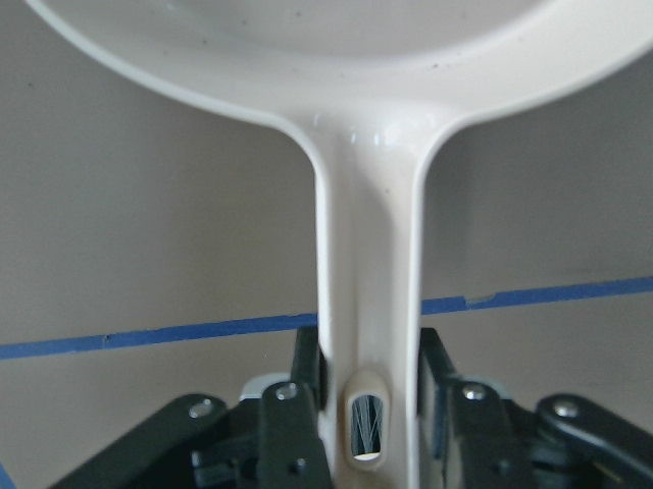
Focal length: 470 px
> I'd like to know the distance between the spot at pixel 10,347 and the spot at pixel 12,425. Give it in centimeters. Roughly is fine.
Around 5 cm
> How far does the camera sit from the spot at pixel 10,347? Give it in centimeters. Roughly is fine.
Around 24 cm
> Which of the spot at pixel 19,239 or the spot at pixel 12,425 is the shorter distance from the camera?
The spot at pixel 19,239
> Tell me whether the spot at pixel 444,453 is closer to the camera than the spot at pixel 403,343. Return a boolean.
True
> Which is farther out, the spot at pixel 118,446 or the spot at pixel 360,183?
The spot at pixel 360,183
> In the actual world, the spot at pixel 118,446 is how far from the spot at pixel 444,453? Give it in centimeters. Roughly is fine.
Around 7 cm
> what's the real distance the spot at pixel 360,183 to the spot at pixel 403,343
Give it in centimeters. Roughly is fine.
Around 5 cm
